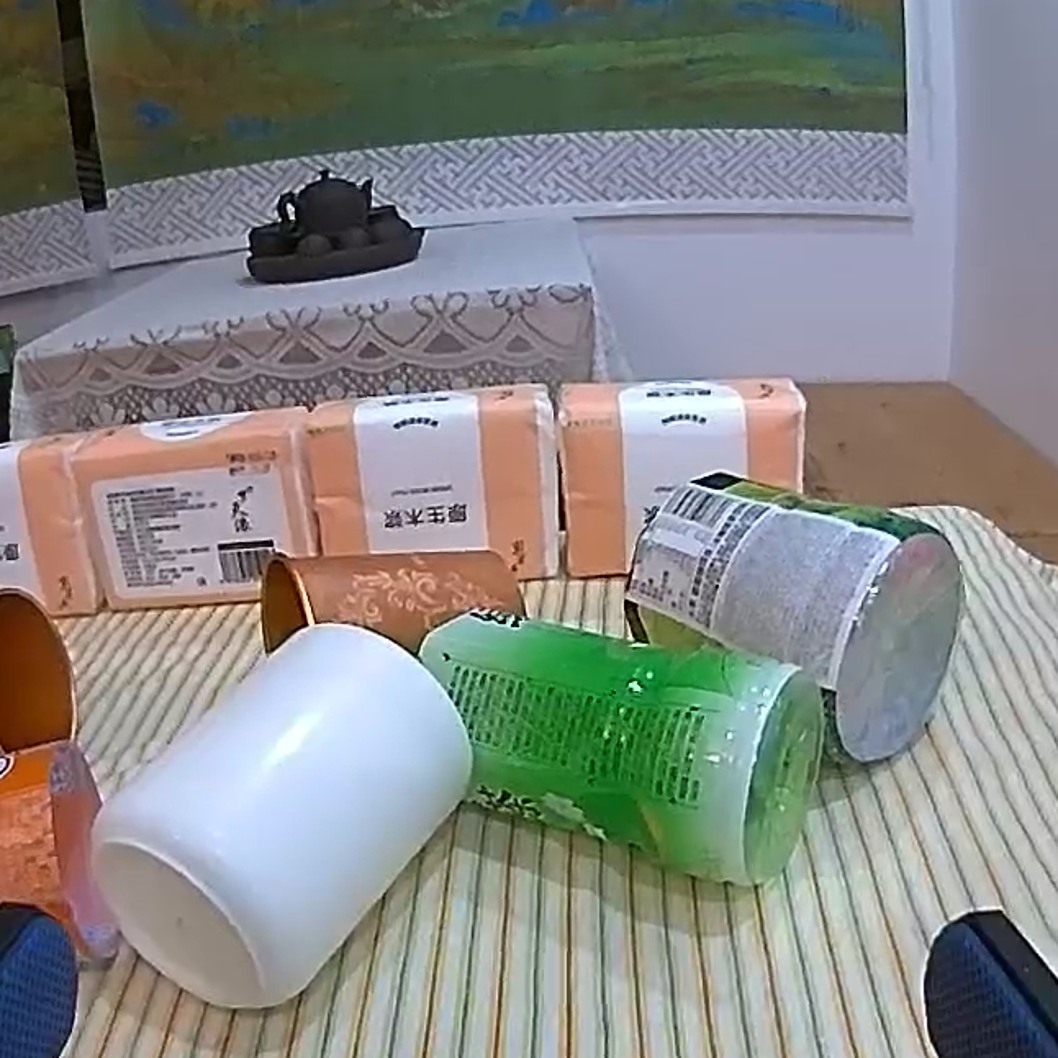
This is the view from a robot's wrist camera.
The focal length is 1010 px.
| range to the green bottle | 10.8 inches |
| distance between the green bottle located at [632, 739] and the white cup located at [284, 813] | 3.8 inches |
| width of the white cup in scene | 2.7 inches |
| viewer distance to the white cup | 9.5 inches |
